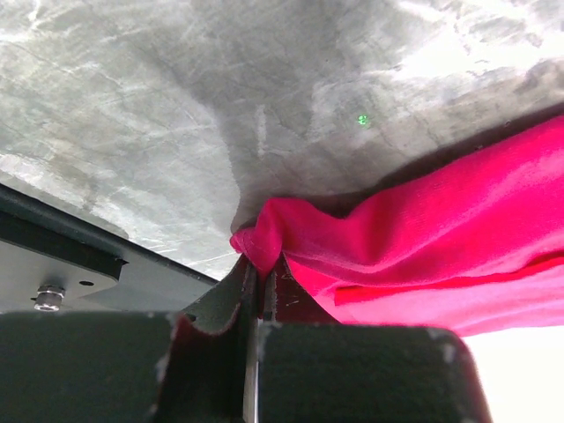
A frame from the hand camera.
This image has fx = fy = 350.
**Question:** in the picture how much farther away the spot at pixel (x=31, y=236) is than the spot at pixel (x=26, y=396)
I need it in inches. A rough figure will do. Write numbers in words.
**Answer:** four inches

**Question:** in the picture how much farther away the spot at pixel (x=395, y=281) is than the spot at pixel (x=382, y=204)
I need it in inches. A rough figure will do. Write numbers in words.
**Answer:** one inch

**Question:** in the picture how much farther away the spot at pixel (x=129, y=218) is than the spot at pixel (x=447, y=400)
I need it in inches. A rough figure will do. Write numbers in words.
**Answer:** four inches

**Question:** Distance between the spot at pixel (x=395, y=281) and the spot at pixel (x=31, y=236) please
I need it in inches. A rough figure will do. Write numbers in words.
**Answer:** six inches

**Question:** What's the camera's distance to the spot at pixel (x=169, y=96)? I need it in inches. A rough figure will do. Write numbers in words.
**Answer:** three inches

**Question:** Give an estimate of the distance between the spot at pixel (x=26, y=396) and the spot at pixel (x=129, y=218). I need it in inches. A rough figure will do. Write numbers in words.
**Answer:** four inches

